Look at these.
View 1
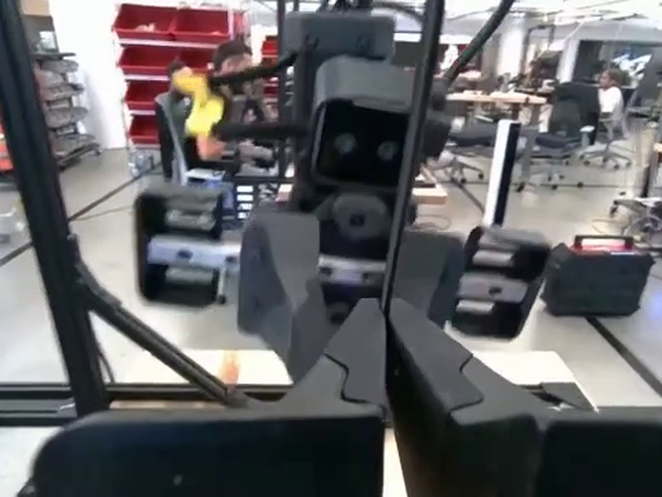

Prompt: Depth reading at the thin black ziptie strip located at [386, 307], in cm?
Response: 10.0 centimeters

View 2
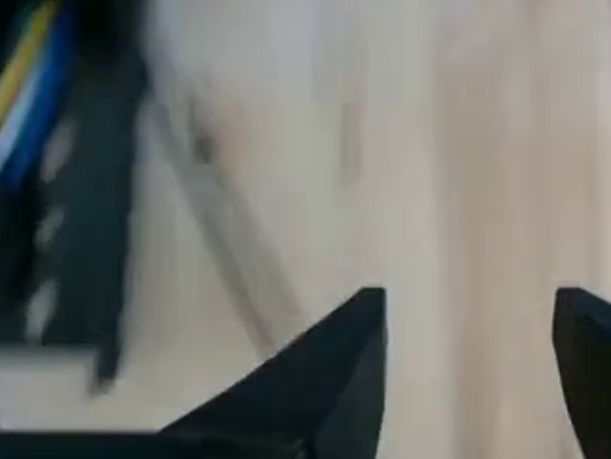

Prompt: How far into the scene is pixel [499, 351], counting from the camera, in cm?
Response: 23.4 centimeters

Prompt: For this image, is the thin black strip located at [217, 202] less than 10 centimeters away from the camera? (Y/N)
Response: N

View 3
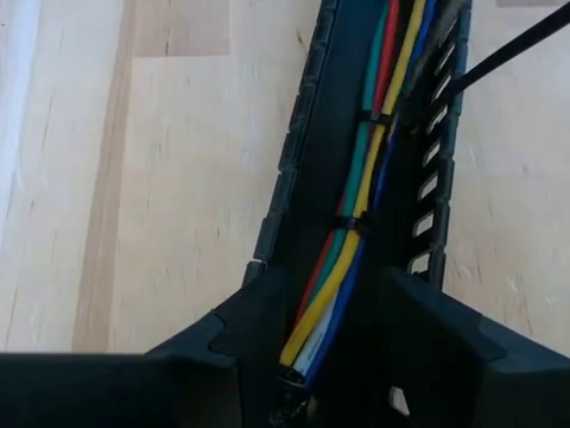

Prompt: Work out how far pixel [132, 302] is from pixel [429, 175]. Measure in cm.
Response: 12.0 centimeters

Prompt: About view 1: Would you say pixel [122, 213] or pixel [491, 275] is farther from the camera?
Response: pixel [122, 213]

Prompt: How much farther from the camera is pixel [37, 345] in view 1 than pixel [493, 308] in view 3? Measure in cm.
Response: 207.2 centimeters

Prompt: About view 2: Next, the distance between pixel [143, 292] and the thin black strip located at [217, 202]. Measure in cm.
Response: 3.6 centimeters

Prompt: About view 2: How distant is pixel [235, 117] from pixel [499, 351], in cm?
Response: 13.2 centimeters

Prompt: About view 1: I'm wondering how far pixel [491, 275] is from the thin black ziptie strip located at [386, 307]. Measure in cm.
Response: 13.4 centimeters

